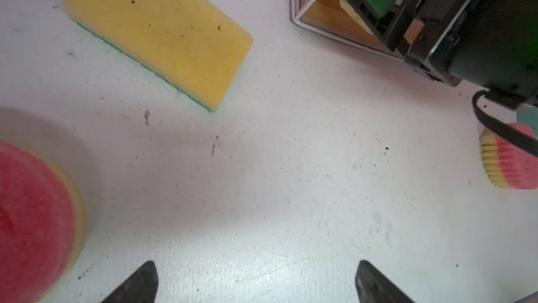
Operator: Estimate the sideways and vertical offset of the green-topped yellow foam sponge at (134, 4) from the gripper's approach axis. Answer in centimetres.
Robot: 8.6 left, then 10.8 up
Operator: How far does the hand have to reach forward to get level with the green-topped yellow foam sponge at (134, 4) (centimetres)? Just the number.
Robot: 11.7
